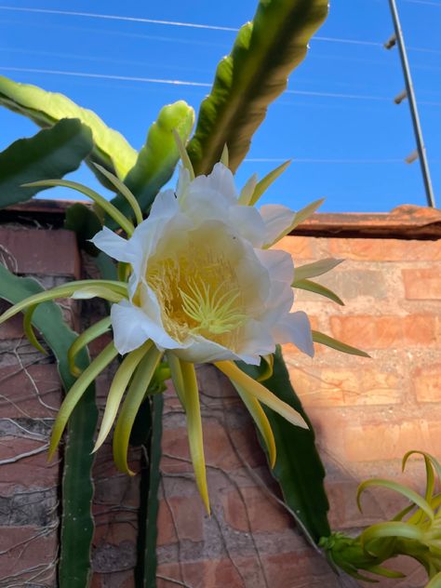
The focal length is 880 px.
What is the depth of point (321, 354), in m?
1.807
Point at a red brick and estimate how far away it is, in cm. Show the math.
Location: (345, 386)
Endpoints: (293, 383), (401, 388)
Size in the image = √((401 − 293)² + (388 − 383)²) = 108 px
Physical size ≈ 22.0 cm
Depth = focal length × physical size / size in the image = 880 × 22.0 / 108 = 179.3 cm
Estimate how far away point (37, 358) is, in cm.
147.3
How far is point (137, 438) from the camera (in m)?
1.526
